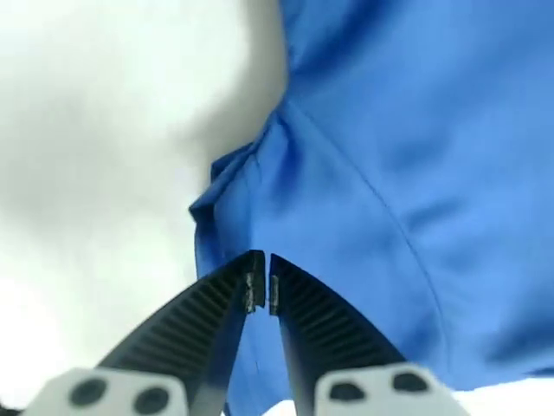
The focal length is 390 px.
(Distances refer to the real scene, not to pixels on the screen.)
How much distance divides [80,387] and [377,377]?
0.06 meters

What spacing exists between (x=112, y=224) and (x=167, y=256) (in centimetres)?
2.3

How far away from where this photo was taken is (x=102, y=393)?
72mm

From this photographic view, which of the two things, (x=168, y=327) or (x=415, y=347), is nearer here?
(x=168, y=327)

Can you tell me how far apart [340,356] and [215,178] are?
2.83 inches

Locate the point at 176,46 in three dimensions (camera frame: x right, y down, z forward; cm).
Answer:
(-3.4, -5.1, 12.3)

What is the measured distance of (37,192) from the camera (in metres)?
0.14

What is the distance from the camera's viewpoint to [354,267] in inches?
5.78

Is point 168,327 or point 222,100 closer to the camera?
point 168,327

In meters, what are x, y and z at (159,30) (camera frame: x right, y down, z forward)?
(-0.039, -0.055, 0.121)

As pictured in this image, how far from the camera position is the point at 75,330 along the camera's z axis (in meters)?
0.16

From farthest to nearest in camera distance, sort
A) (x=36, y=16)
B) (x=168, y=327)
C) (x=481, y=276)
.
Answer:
(x=481, y=276)
(x=36, y=16)
(x=168, y=327)

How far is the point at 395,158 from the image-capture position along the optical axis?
13.3 cm

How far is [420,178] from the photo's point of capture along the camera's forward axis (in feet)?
0.45

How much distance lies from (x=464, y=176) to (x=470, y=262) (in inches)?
1.39

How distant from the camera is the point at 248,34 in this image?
0.12 meters

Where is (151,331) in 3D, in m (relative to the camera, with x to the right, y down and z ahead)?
(-0.032, 0.029, 0.092)

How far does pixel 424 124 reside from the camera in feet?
0.43

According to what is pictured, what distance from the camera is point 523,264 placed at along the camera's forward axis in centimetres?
15.5

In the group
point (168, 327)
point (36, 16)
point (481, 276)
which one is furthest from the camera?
point (481, 276)

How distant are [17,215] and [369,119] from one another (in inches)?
5.06

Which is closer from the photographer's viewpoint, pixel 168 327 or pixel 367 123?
pixel 168 327
